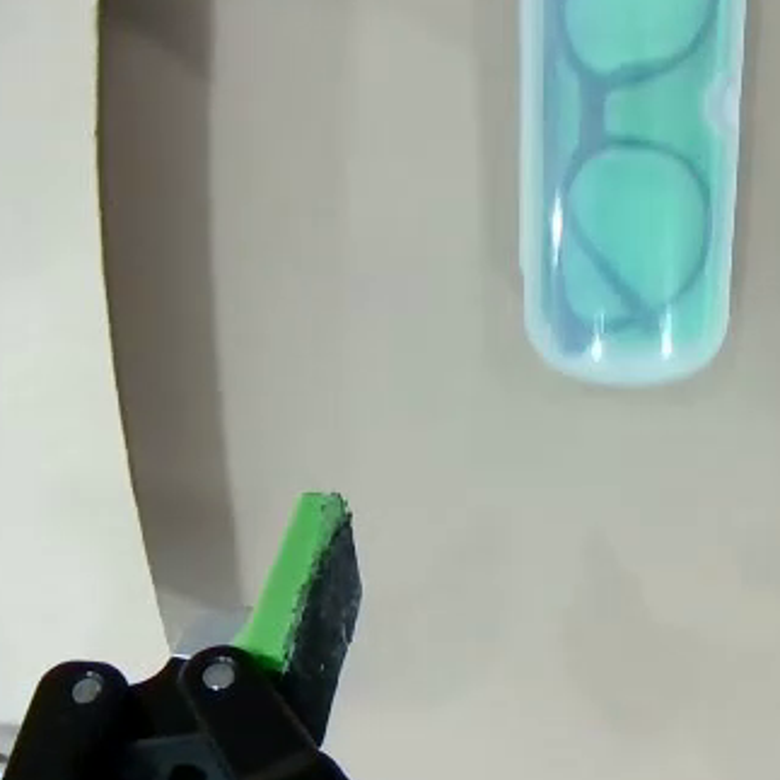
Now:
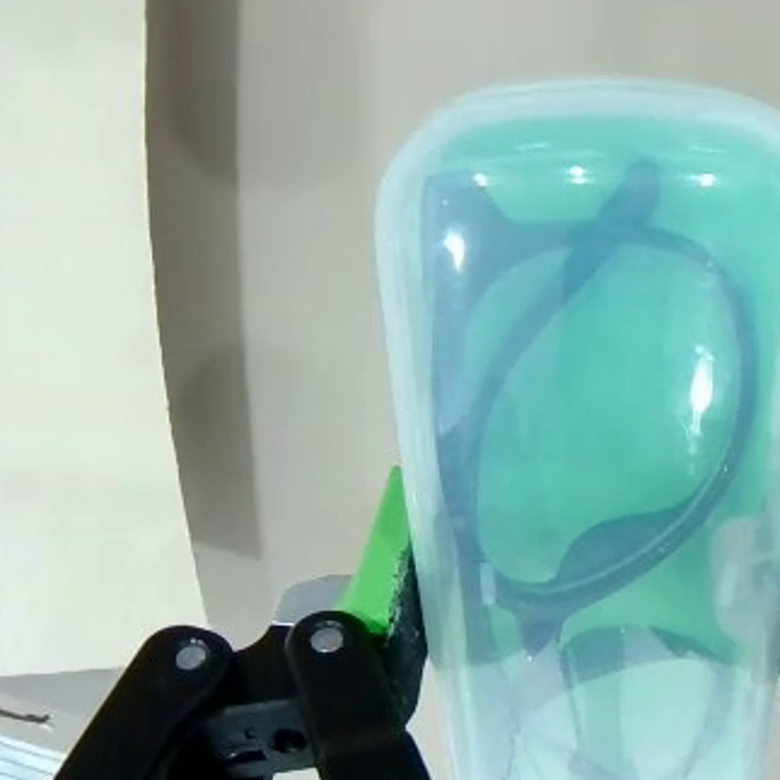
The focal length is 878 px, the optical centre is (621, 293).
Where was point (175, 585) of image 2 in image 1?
[144, 642]
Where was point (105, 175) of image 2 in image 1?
[57, 200]
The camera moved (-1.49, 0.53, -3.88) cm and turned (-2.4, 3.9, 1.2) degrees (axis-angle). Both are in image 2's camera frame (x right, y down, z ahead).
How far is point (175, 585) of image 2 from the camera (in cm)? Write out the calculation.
Match in image 1: (144, 642)
Lens distortion: too large to triangulate
Depth ~ 30.4 cm
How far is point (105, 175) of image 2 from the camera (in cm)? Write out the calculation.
Match in image 1: (57, 200)
Lens distortion: too large to triangulate
Depth ~ 24.1 cm
